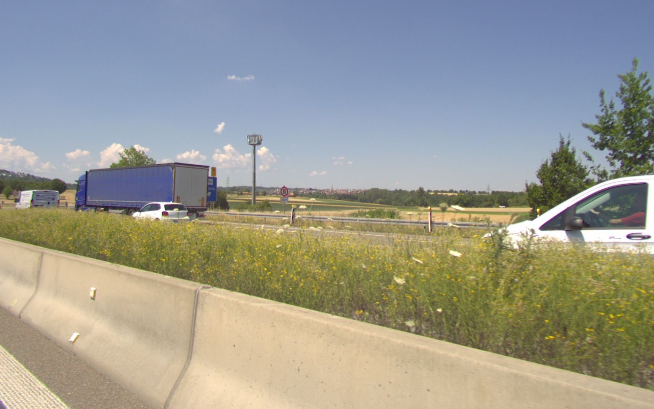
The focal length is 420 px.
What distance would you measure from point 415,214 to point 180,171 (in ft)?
77.9

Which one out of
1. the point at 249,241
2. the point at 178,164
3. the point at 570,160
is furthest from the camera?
the point at 178,164

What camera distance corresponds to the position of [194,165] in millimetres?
26222

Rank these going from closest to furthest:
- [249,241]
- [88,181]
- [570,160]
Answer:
[249,241] < [570,160] < [88,181]

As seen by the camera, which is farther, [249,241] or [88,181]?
[88,181]

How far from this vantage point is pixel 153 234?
252 inches

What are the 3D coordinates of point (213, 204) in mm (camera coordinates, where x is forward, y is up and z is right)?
(27055, 6, -7363)

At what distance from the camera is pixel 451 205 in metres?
2.33

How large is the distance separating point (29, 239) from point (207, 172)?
796 inches

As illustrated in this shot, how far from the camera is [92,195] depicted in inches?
1368

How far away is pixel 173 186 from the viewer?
26.1 m

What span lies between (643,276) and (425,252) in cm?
1127

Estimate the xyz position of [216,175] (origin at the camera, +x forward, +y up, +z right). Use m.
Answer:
(27.50, 1.85, -7.29)

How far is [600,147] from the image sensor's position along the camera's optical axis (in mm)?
21129

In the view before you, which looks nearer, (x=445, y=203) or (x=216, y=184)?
(x=445, y=203)

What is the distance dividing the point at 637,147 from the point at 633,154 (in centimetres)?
42

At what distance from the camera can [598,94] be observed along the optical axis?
20.5 meters

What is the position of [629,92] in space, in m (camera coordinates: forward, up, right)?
(19.68, 5.06, 13.96)

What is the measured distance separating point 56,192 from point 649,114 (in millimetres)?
38119

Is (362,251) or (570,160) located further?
(570,160)

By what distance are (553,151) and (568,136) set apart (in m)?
1.39

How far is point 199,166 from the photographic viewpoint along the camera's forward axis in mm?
26191

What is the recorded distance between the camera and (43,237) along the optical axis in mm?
6596
